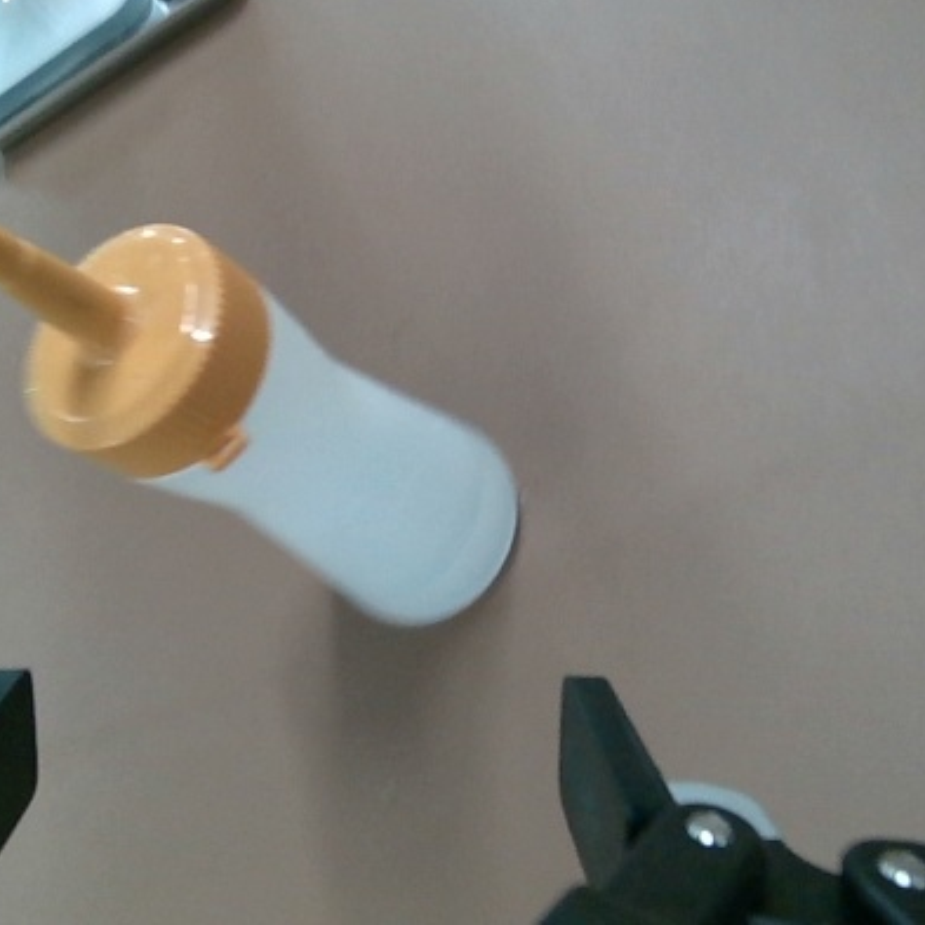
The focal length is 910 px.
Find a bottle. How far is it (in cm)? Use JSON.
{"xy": [175, 373], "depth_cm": 17.3}
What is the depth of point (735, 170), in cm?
31.3
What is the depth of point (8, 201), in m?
0.514
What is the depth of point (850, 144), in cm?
29.7
